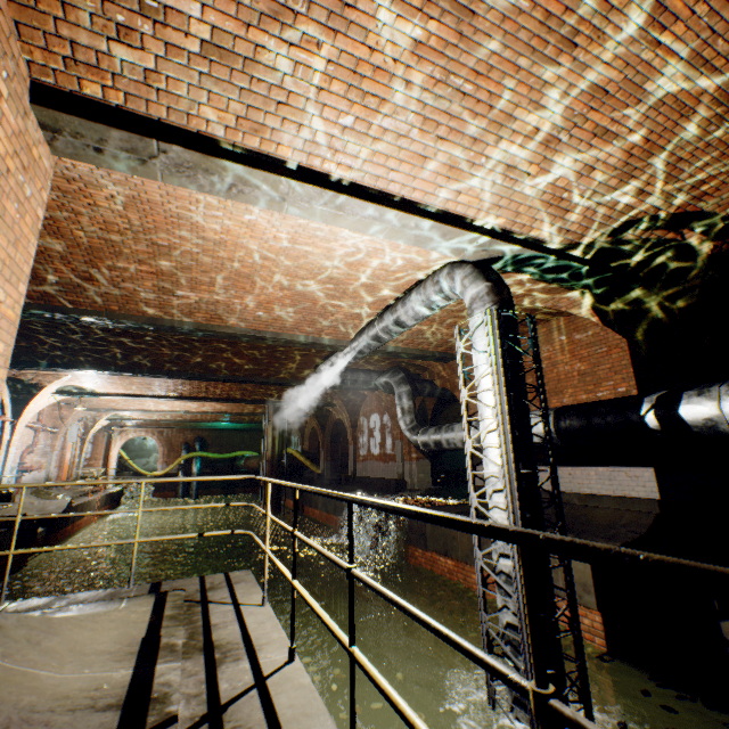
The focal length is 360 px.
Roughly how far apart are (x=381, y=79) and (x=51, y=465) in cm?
2258

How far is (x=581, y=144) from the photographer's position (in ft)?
12.7

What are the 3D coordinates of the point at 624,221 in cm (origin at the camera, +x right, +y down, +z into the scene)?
(357, -196, 500)

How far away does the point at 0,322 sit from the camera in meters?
2.76

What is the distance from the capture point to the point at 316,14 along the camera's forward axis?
2.69m

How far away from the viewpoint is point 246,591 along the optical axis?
173 inches

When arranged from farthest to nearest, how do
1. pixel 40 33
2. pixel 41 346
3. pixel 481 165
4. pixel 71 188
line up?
pixel 41 346 > pixel 71 188 > pixel 481 165 > pixel 40 33

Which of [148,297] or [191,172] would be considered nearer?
[191,172]

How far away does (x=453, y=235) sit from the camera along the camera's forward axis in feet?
15.4

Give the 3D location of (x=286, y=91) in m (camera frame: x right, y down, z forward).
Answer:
(-0.67, -2.34, 3.13)

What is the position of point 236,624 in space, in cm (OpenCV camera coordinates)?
(-123, 251, 351)

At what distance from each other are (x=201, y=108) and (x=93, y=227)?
3.11m

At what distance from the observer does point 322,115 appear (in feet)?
11.0

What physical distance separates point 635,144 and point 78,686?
6.66 metres

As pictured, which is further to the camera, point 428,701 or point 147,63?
point 428,701

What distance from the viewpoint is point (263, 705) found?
92.1 inches

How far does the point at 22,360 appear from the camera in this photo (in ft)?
34.0

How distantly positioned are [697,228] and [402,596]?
407 inches

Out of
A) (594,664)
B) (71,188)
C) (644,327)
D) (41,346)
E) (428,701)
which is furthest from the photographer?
(41,346)

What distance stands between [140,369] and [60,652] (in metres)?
10.4

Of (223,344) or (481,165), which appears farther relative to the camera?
(223,344)

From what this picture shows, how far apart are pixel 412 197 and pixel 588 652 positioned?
6.64 m

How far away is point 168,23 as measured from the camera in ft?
8.71
